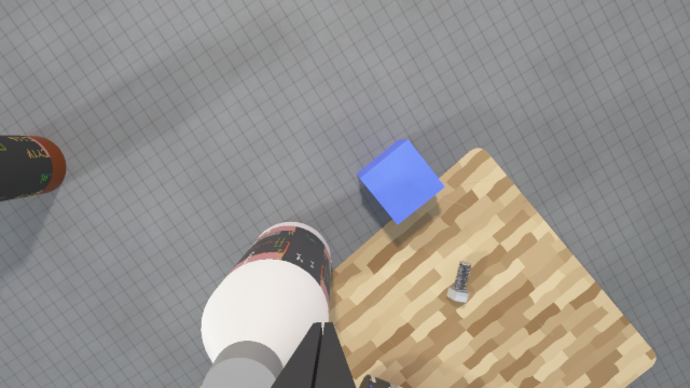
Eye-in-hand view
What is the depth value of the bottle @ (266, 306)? The bottle @ (266, 306) sits about 18.1cm away.
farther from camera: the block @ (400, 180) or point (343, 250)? That's point (343, 250).
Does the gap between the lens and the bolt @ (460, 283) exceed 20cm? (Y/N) Y
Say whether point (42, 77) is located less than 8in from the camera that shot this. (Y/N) N
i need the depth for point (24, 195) Approximately 28.1cm.
